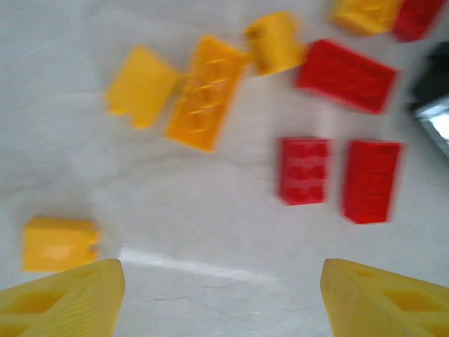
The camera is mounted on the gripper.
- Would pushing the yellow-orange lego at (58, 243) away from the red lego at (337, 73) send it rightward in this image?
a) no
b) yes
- a) no
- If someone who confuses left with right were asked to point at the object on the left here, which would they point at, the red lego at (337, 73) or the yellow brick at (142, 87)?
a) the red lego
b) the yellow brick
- a) the red lego
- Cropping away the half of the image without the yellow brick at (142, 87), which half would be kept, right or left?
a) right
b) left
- b) left
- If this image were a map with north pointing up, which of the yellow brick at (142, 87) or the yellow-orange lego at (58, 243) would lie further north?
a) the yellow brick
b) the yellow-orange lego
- a) the yellow brick
